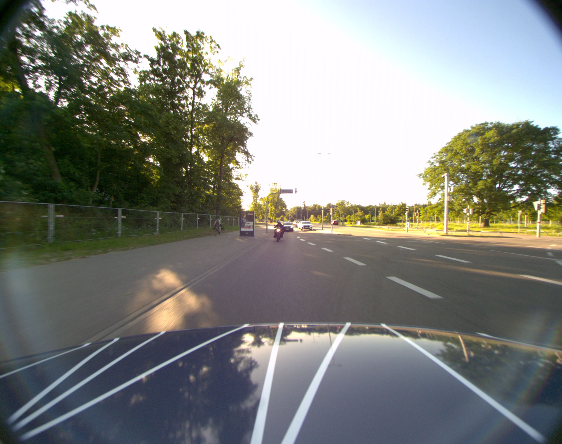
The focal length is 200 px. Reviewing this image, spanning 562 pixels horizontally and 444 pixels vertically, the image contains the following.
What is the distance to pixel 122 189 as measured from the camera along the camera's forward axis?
18.8m

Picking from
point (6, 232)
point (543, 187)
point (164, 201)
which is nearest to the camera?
point (6, 232)

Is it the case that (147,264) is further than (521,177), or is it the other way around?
(521,177)

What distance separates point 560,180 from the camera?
95.2 ft

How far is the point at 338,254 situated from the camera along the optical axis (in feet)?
31.6

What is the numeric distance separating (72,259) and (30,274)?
2048 mm

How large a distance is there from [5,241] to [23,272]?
13.2 feet

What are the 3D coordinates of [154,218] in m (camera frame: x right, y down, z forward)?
(-11.33, -0.50, 17.59)

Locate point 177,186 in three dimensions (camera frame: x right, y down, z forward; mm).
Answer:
(-11676, -4186, 21946)

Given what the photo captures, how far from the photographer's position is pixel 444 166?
40047mm

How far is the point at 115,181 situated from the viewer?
18.8 metres

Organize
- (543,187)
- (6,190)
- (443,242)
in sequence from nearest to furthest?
(6,190) → (443,242) → (543,187)

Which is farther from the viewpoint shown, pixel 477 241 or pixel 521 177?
pixel 521 177

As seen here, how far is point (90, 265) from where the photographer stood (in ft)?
22.0

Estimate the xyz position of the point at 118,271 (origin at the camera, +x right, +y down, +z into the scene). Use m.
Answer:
(-5.08, 1.48, 6.13)

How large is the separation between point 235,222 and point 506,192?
51.7 meters

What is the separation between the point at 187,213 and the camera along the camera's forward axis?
22.6 m

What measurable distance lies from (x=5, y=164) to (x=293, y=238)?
17.2m

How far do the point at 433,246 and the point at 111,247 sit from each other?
17474 mm

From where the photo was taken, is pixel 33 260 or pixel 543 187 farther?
pixel 543 187

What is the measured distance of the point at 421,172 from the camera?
45527mm

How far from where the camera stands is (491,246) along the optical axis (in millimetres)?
11805

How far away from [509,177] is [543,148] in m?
5.10
